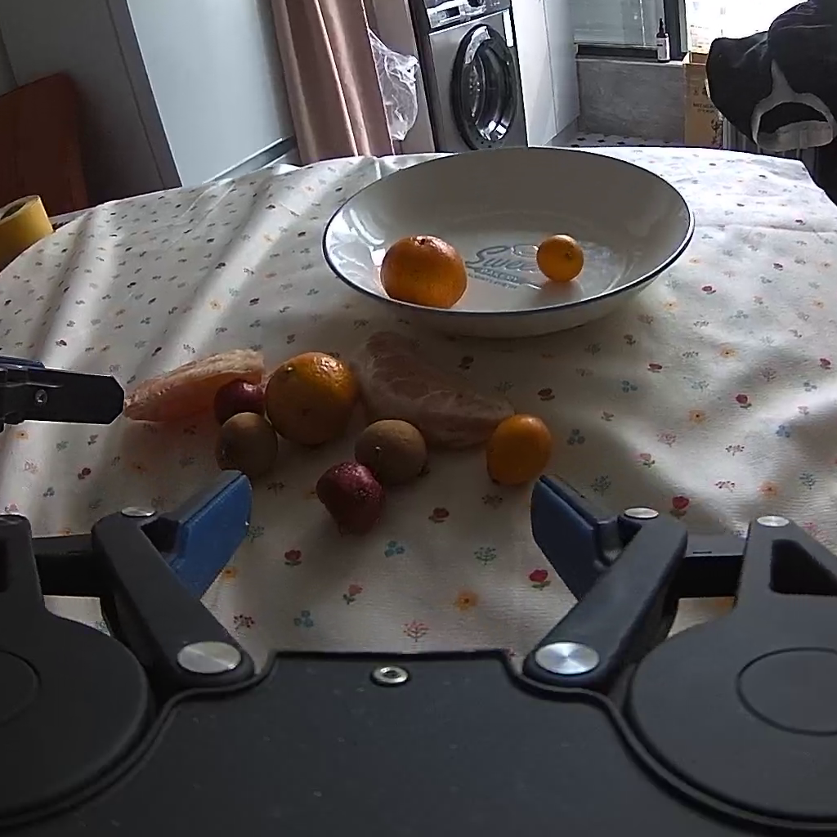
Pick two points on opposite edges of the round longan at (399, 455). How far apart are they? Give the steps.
Real size ≈ 2.7 cm
Endpoints: (368, 427), (419, 474)
Size in the image = sqrt((419 - 368)^2 + (474 - 427)^2) = 69 px
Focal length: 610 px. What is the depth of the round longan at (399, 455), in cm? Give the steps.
Depth = focal length * real size / size in the image = 610 * 2.7 / 69 = 23.9 cm
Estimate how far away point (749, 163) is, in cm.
43.0
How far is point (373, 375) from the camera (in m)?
0.260
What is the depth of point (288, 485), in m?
0.241
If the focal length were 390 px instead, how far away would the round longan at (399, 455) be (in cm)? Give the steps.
Depth = focal length * real size / size in the image = 390 * 2.7 / 69 = 15.3 cm
